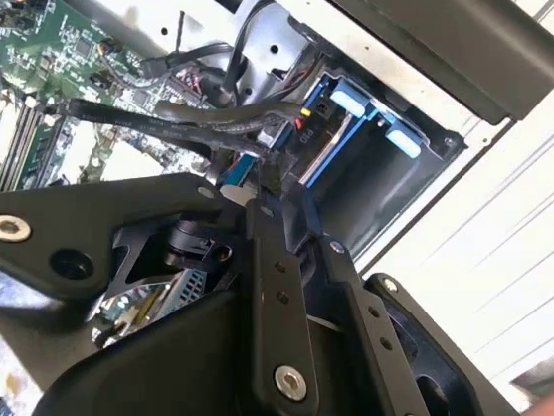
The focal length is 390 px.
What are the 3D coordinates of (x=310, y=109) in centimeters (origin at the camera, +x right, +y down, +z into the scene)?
(1.5, -4.5, 18.0)

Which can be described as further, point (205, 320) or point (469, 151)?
point (469, 151)

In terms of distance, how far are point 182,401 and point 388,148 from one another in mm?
235

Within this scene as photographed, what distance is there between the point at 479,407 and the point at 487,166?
0.976 feet

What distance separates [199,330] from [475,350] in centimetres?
42.7

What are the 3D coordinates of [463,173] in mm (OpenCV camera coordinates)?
(79, -15, 169)

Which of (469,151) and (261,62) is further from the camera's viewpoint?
(261,62)

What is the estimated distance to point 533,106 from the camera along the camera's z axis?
0.151m

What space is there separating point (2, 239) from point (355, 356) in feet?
0.225

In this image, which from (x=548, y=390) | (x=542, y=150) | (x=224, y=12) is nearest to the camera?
(x=224, y=12)

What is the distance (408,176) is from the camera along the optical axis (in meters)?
0.215

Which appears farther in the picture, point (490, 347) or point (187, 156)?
point (490, 347)

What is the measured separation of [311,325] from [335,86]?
121 mm

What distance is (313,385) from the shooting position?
0.066m

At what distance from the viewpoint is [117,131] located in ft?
1.114

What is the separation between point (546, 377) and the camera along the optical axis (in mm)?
606

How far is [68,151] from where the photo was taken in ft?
1.158

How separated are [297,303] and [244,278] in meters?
0.014

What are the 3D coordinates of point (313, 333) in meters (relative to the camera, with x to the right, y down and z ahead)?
(0.008, 0.028, 0.086)

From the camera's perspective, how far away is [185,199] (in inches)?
3.96

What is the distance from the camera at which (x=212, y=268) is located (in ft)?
0.353

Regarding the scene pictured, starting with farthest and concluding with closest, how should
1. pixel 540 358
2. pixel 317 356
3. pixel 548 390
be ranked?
1. pixel 548 390
2. pixel 540 358
3. pixel 317 356

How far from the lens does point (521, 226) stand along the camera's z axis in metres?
0.352
